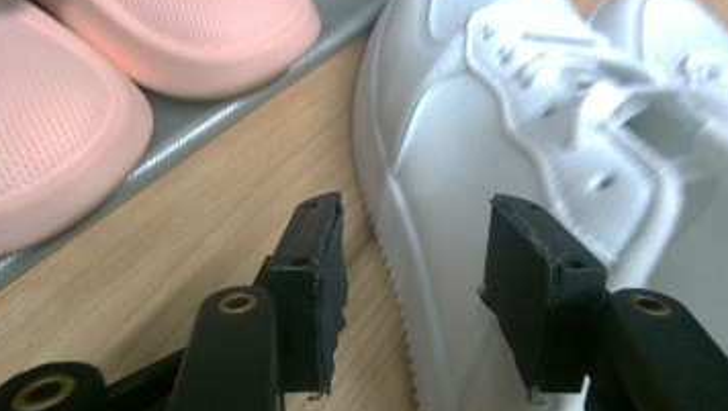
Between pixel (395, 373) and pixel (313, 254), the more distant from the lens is pixel (395, 373).
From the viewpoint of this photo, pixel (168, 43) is 16.7 centimetres away.
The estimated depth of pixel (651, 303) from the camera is 6.9 centimetres.
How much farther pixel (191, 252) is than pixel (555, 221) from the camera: 8.0 centimetres.
